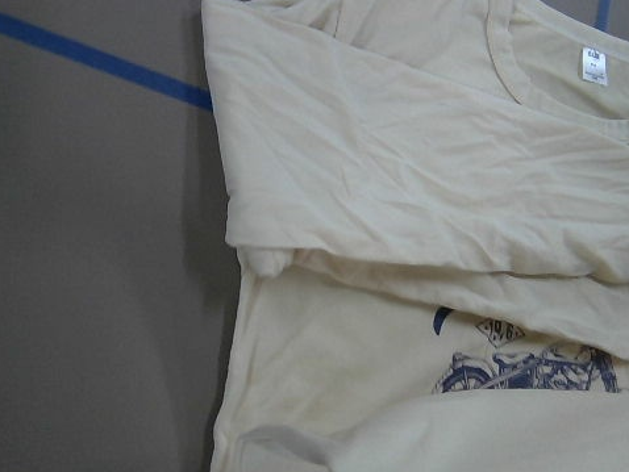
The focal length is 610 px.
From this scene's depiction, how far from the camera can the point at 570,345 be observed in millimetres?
409

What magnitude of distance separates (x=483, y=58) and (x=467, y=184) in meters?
0.087

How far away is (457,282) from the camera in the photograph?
37.9 centimetres

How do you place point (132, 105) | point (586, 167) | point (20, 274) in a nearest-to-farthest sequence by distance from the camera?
point (20, 274) → point (132, 105) → point (586, 167)

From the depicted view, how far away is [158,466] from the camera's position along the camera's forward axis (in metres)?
0.306

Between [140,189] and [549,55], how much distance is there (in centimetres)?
29.0

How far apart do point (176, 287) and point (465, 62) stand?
231mm

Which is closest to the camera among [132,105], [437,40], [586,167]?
[132,105]

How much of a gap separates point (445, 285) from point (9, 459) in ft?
0.827

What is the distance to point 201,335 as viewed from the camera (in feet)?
1.045

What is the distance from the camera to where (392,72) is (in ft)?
1.219

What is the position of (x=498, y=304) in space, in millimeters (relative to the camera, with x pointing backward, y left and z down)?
(-389, -114, 43)

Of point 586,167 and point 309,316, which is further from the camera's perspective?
point 586,167

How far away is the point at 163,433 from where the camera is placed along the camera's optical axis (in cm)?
30.8

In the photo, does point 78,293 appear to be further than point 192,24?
No

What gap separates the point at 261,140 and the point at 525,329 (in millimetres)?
208

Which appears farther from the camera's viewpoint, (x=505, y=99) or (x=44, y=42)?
(x=505, y=99)

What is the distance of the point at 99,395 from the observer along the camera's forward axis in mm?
298

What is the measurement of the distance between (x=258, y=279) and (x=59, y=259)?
102 mm

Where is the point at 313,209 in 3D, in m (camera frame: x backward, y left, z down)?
(-0.330, 0.000, -0.014)

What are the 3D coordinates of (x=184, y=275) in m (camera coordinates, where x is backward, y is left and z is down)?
(-0.318, 0.068, 0.021)

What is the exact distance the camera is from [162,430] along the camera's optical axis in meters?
0.307

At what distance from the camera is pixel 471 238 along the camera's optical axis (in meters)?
0.377
